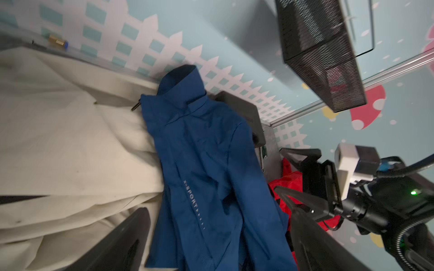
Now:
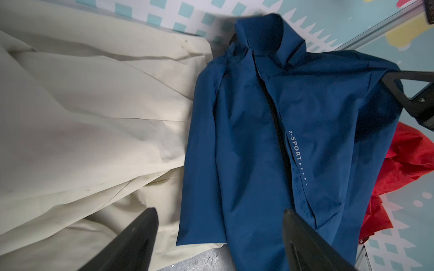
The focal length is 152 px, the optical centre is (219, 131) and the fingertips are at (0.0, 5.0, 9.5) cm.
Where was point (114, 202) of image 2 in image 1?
[125, 210]
